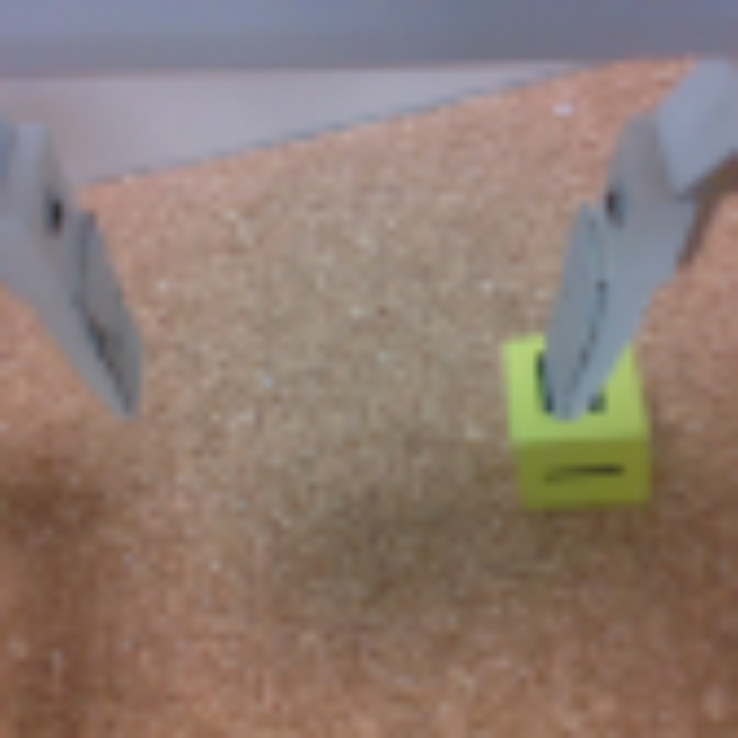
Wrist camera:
[request] Which object lies further away from the lens, the yellow block located at <584, 426> or point <83, 171>? Answer in a sentence.
[reply] Of the yellow block located at <584, 426> and point <83, 171>, the one farther from the camera is point <83, 171>.
[request] Depth to point <390, 549>, please. (in cm) Answer in a sentence.
[reply] By my estimate, point <390, 549> is 25.7 cm from the camera.
[request] Give me the range from the camera to point <241, 645>. (in cm) Answer in a sentence.
[reply] The distance between the lens and point <241, 645> is 24.6 cm.
[request] How far is point <259, 443> from me, looking through this camera? (in cm) Answer in a sentence.
[reply] Measured from the camera, point <259, 443> is 28.5 cm away.
[request] Find the depth of point <232, 180>. (in cm) Answer in a sentence.
[reply] The range from the camera to point <232, 180> is 36.2 cm.
[request] How far away from the viewer does point <118, 470> sit? (in cm) Answer in a sentence.
[reply] The distance between the lens and point <118, 470> is 28.7 cm.
[request] How distant is point <232, 180> from point <390, 549>? (in cm) Answer in a sentence.
[reply] The distance of point <390, 549> from point <232, 180> is about 17.4 cm.
[request] What's the depth to point <197, 250>? (in cm) Answer in a sentence.
[reply] The picture puts point <197, 250> at a depth of 34.3 cm.
